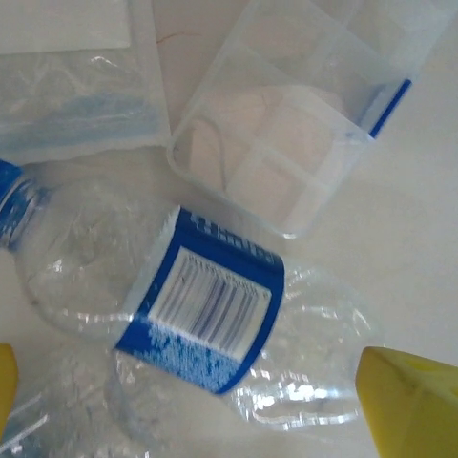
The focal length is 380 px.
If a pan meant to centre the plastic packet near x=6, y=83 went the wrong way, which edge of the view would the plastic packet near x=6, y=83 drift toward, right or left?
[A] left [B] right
[A]
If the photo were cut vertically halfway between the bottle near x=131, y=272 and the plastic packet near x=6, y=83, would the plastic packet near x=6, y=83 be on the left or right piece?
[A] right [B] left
[B]
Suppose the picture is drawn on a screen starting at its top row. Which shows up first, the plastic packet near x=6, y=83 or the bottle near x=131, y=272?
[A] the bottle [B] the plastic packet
[B]
